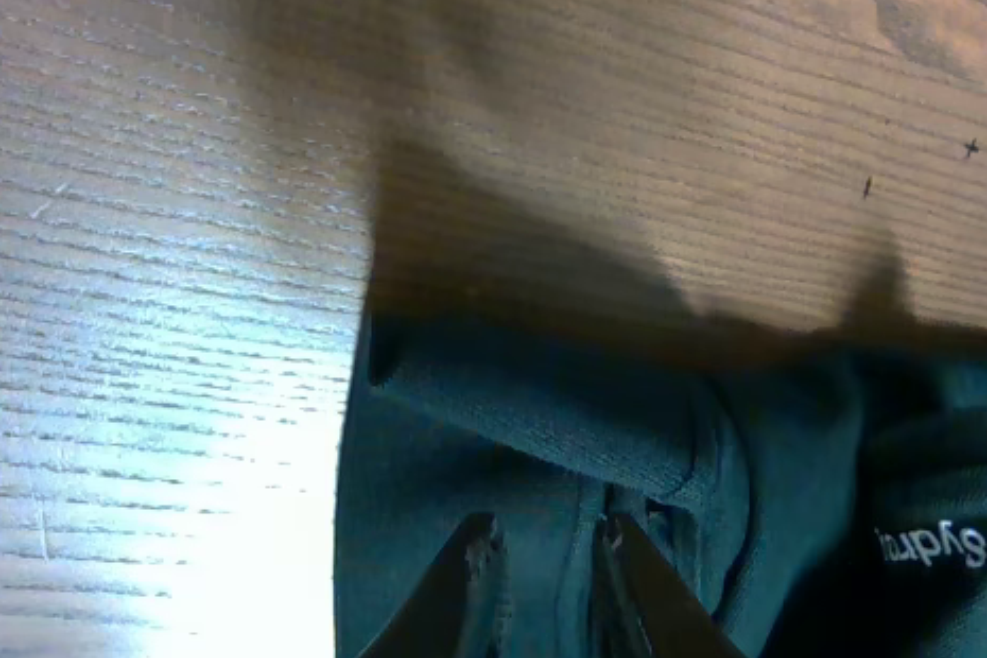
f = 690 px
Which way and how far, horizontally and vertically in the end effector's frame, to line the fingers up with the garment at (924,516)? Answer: Move 9.5 cm to the right and 5.3 cm down.
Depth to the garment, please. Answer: Maybe 17.4 cm.
